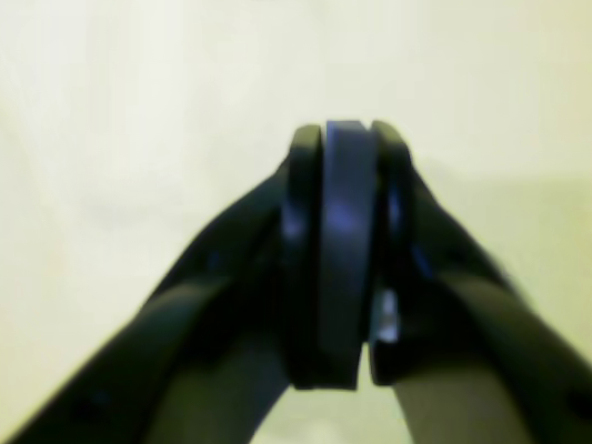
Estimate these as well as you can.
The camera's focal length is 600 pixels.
**Looking at this photo, what's the depth of the spot at pixel (497, 17)? A rough figure will do.**
That's 19 centimetres.

**Looking at this photo, what's the depth of the spot at pixel (404, 236)? A rough figure will do.**
That's 9 centimetres.

**Looking at this photo, what's the depth of the spot at pixel (249, 114)? A rough figure will do.**
That's 22 centimetres.

**Looking at this photo, what's the depth of the spot at pixel (370, 100)? A rough figure will do.**
That's 21 centimetres.

**Looking at this photo, what's the depth of the spot at pixel (86, 178)? A rough figure will do.**
That's 25 centimetres.

**Looking at this photo, what's the depth of the spot at pixel (39, 108)? A rough figure will do.**
That's 26 centimetres.

**Tell me the distance from the camera to the spot at pixel (577, 194). A rough figure will do.**
I'd estimate 18 centimetres.

**How far would I have to move to get from the spot at pixel (39, 108) to the spot at pixel (577, 194) in a straight line? A rough figure will do.**
It comes to 22 centimetres.

